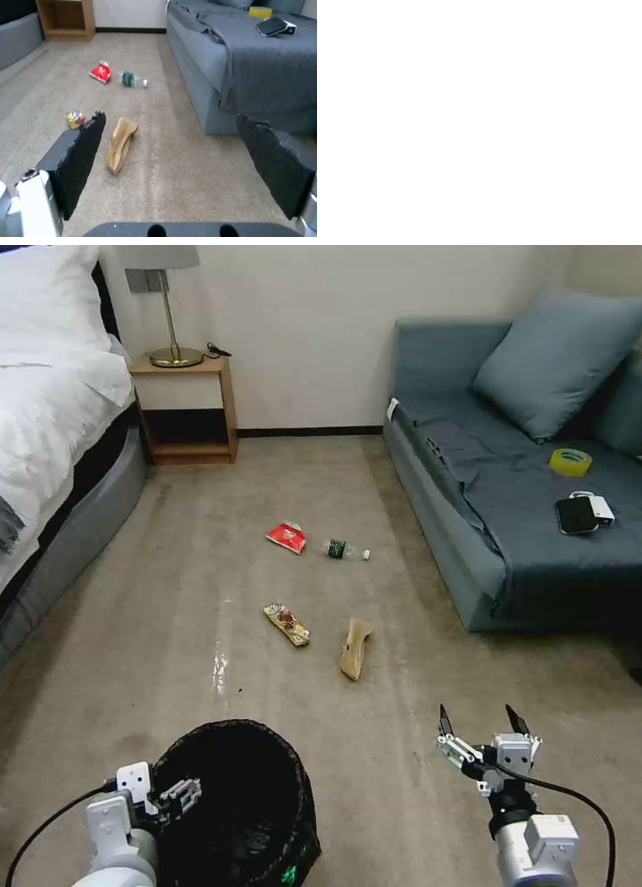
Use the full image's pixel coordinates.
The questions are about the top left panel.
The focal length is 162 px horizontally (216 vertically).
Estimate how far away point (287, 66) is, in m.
0.520
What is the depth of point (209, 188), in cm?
52.8
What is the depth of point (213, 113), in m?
0.644
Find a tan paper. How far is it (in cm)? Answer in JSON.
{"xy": [120, 144], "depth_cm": 58.5}
